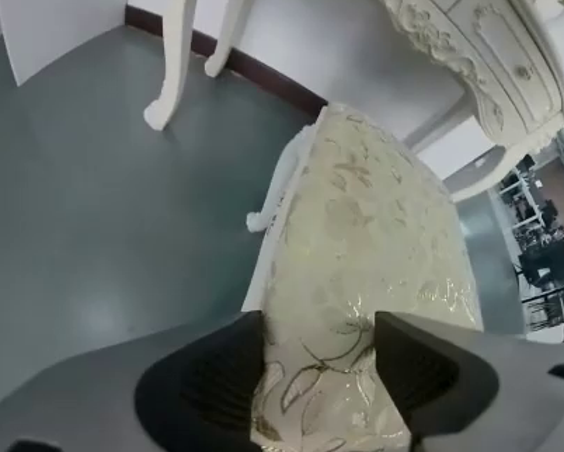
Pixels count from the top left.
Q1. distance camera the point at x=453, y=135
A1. Somewhere near 72.2cm.

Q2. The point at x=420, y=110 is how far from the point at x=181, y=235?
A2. Looks like 104.2cm.

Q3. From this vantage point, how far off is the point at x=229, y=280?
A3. Estimated at 55.1cm.

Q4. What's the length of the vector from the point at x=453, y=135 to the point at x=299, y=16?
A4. approx 84.8cm

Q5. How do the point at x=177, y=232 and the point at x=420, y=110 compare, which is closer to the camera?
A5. The point at x=177, y=232 is nearer.

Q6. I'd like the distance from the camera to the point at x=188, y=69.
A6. The point at x=188, y=69 sits about 80.6cm away.

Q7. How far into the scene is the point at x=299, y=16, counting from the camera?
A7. I'd say 59.9cm.

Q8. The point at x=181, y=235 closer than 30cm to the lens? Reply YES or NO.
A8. NO

